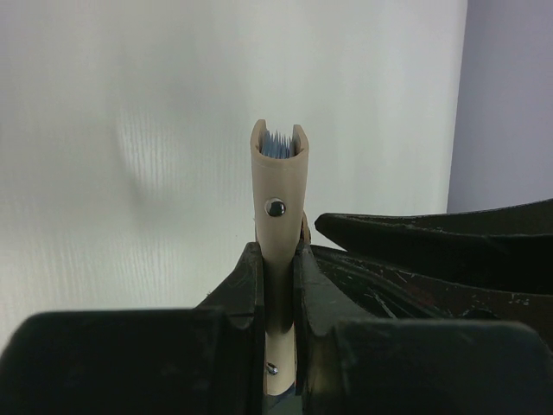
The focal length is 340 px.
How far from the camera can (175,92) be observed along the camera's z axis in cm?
25.2

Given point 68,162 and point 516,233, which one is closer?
point 516,233

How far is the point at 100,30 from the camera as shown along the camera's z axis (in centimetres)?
21.2

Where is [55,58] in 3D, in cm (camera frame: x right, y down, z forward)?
(-13.4, -8.9, 19.8)

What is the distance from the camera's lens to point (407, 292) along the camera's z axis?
121 millimetres

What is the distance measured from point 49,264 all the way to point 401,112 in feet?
1.532

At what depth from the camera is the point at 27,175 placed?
196 mm

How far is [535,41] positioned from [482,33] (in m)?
0.092

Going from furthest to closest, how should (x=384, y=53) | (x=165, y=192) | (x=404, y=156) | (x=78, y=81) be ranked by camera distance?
(x=404, y=156) → (x=384, y=53) → (x=165, y=192) → (x=78, y=81)

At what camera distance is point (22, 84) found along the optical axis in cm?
18.9

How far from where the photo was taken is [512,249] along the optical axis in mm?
124

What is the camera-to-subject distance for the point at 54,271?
0.213 meters

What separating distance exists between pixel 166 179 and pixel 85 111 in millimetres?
70

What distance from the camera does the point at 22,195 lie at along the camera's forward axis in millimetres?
196

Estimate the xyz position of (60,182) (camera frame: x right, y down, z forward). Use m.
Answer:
(-0.137, -0.016, 0.209)

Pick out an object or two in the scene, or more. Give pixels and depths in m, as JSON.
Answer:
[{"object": "card holder", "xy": [278, 186], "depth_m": 0.107}]

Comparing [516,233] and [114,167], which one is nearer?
[516,233]

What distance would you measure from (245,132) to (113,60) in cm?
11.9
